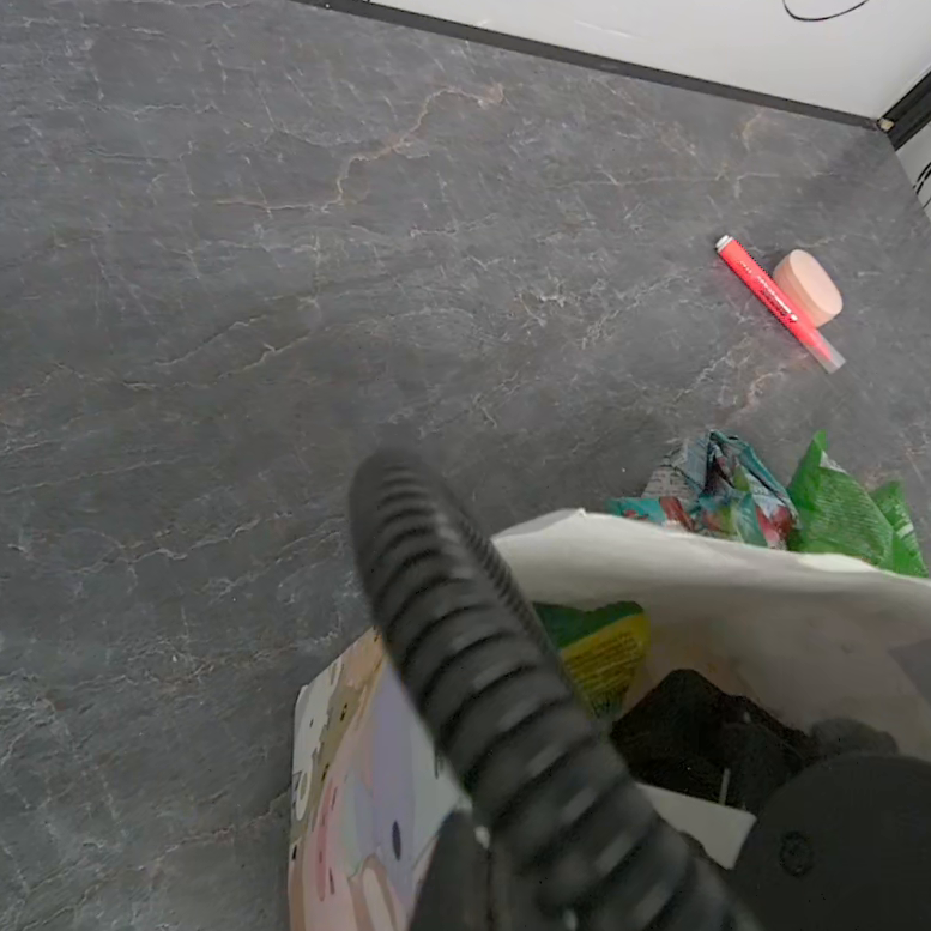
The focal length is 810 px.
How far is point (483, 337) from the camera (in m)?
0.51
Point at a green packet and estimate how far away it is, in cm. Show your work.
Pixel: (845, 518)
Edges: (788, 487), (910, 513)
Size in the image = √((910 - 788)² + (513 - 487)²) = 125 px
Real size ≈ 7.7 cm
Distance = focal length × real size / size in the image = 810 × 7.7 / 125 = 49.9 cm
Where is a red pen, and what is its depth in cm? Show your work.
Pixel: (732, 248)
Edges: (720, 240), (839, 369)
Size in the image = √((839 - 720)² + (369 - 240)²) = 176 px
Real size ≈ 13.5 cm
Distance = focal length × real size / size in the image = 810 × 13.5 / 176 = 62.1 cm
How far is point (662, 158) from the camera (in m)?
0.67
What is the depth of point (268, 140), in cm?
50.1
